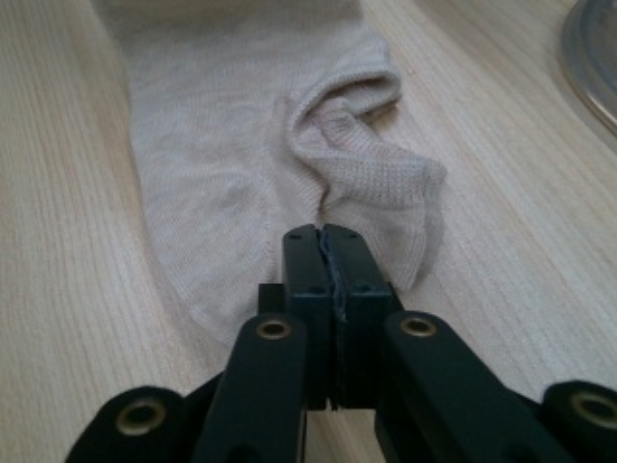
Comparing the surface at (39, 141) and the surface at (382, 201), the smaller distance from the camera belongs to the surface at (382, 201).
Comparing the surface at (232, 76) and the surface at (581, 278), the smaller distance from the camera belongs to the surface at (581, 278).
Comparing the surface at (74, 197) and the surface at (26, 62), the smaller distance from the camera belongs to the surface at (74, 197).
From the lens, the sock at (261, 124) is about 0.123 m away.
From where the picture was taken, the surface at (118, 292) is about 0.117 m away.
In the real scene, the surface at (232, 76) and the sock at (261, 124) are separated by 0.029 m, point to point.
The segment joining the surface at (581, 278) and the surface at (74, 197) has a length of 0.149 m.
